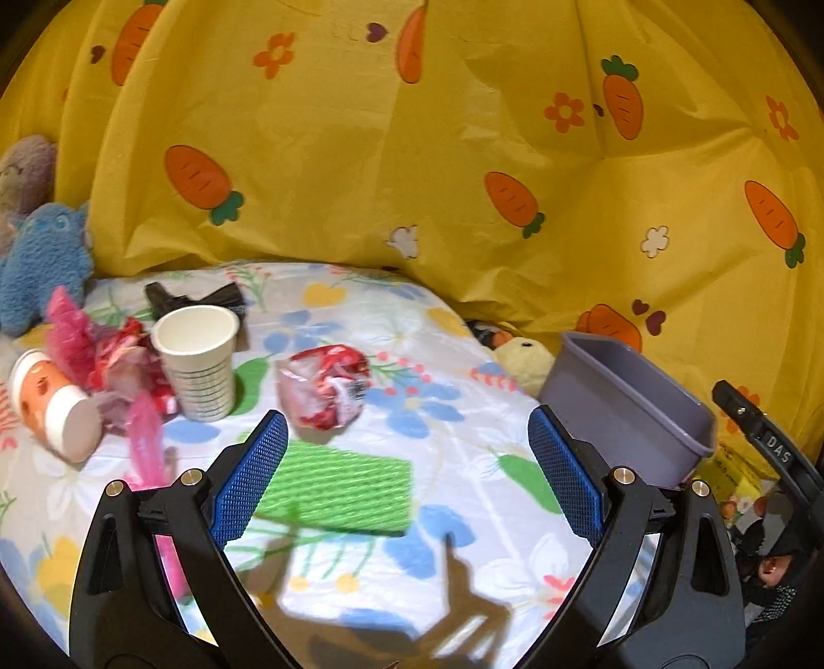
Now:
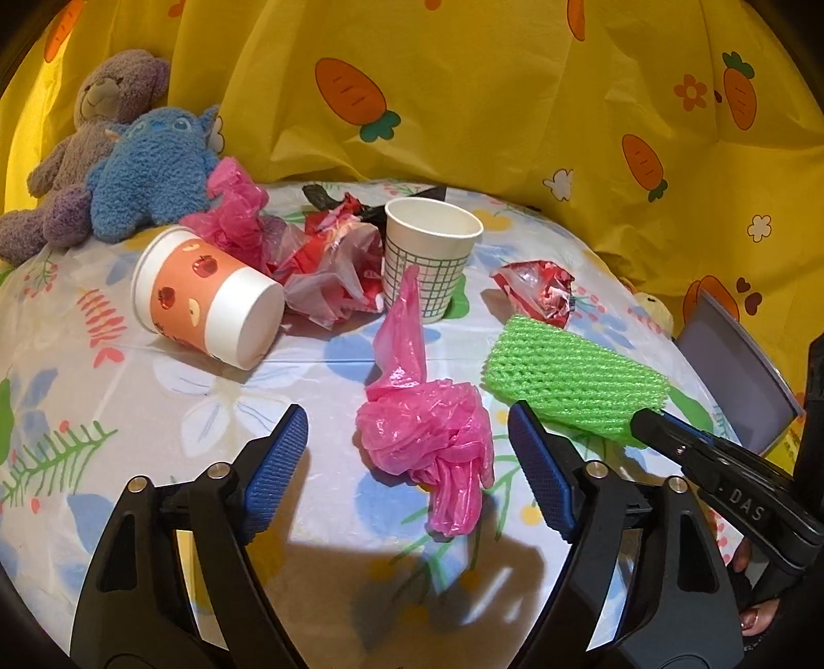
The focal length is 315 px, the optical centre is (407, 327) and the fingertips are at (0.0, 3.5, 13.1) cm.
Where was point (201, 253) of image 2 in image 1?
[41, 375]
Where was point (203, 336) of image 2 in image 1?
[46, 438]
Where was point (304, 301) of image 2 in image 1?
[110, 409]
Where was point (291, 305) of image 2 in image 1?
[102, 413]
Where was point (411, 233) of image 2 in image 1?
[164, 352]
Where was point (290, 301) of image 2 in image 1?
[100, 410]
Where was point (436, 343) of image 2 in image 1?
[213, 441]
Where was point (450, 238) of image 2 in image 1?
[186, 355]
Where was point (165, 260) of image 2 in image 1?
[23, 379]
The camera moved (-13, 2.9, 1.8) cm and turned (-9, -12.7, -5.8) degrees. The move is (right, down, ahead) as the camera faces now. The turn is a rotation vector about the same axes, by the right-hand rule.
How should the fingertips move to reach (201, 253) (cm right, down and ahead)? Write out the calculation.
Same point in image 1: (41, 375)
Lens distortion: too large to triangulate
Depth ≈ 14.4 cm
Right of the camera ≈ -11.5 cm
Down from the camera ≈ -4.1 cm
Offset = (right, down, depth) − fingertips = (-11.5, -4.1, 14.4) − (0.0, 3.5, 13.1) = (-11.5, -7.6, 1.3) cm
Would closing now pinch that exact spot? no
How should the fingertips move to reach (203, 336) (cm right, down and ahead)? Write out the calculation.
Same point in image 1: (46, 438)
Lens distortion: too large to triangulate
Depth ≈ 13.8 cm
Right of the camera ≈ -10.6 cm
Down from the camera ≈ 0.4 cm
Offset = (right, down, depth) − fingertips = (-10.6, 0.4, 13.8) − (0.0, 3.5, 13.1) = (-10.6, -3.1, 0.7) cm
Would closing now pinch that exact spot? no
